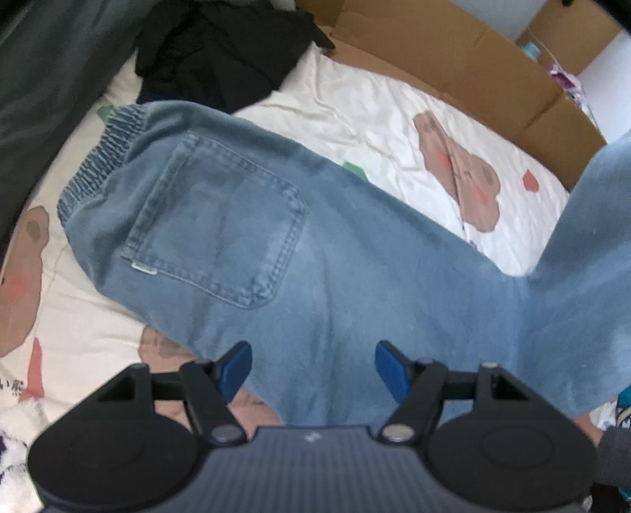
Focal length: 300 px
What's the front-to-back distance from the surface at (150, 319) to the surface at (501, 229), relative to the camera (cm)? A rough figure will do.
around 17 centimeters
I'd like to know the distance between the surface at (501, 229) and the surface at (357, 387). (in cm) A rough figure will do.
around 34 centimeters
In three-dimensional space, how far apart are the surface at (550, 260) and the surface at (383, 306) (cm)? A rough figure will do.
around 32 centimeters
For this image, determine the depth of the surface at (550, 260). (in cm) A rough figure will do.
around 36 centimeters
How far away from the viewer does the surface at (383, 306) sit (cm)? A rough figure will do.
around 30 centimeters
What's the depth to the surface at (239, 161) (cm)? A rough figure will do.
around 28 centimeters
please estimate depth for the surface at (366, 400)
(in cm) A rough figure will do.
around 27 centimeters
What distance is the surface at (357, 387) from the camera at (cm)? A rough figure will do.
around 27 centimeters
